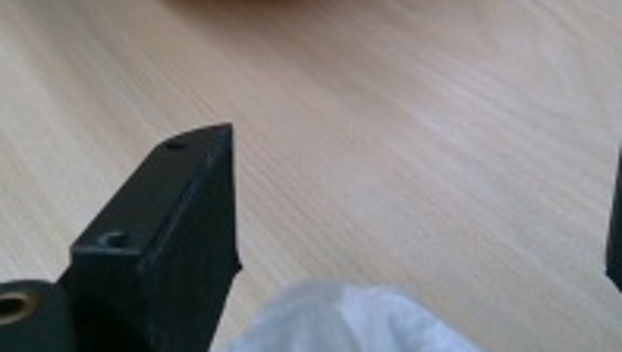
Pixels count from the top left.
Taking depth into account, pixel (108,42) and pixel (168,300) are 17 centimetres apart.
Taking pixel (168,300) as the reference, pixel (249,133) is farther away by 12 centimetres.
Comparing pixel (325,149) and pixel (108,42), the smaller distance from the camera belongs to pixel (325,149).
